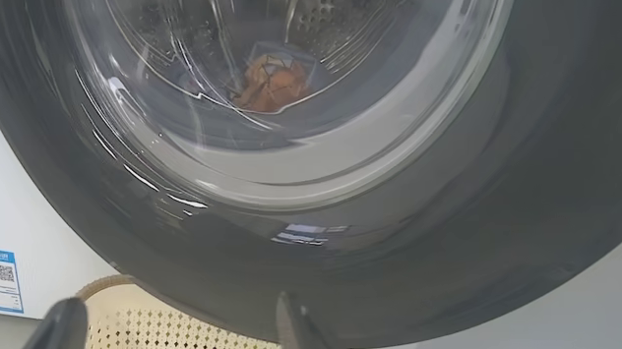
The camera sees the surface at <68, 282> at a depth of 20 inches.
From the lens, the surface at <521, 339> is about 32 inches away.
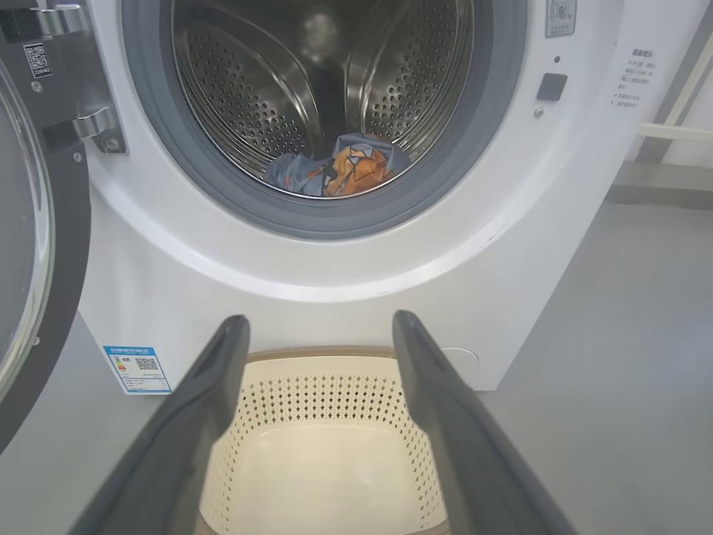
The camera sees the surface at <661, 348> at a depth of 28 inches.
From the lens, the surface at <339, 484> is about 19 inches away.
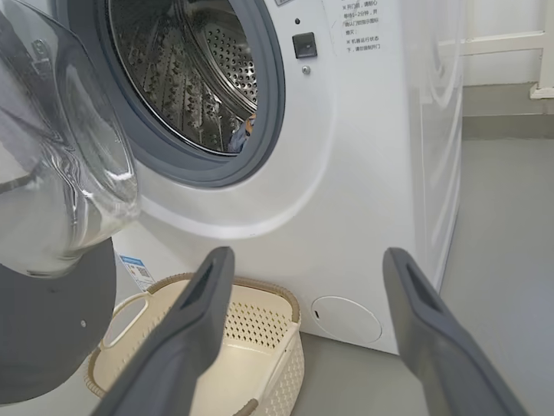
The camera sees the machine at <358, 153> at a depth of 15 inches.
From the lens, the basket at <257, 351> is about 25 inches away.
